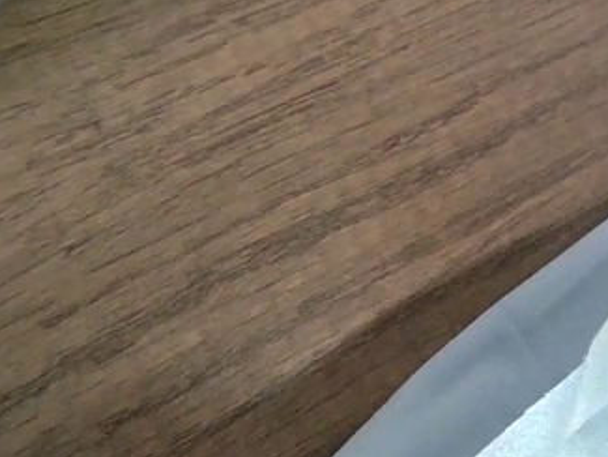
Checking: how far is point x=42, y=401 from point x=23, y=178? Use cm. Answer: Roughly 3.9 cm.
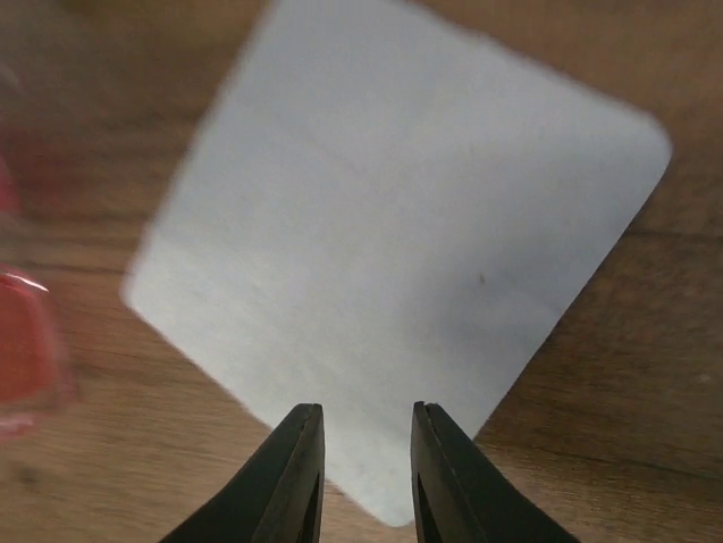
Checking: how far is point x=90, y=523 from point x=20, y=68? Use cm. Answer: Roughly 19.4 cm.
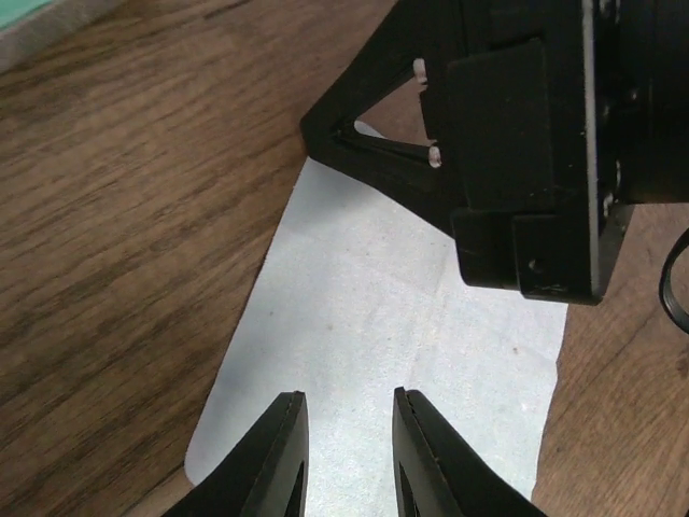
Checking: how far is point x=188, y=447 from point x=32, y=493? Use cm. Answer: Roughly 4.0 cm.
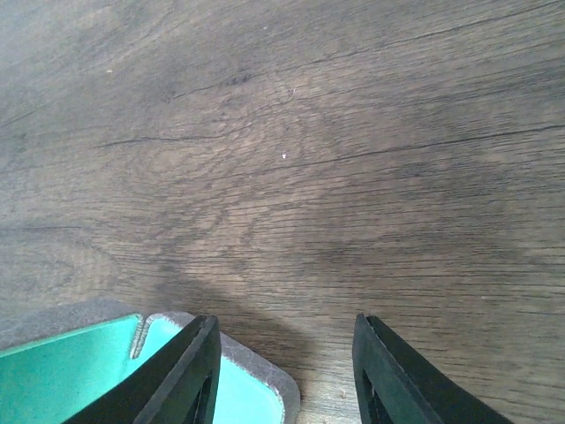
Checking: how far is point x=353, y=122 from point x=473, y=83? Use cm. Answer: Roughly 4.1 cm.
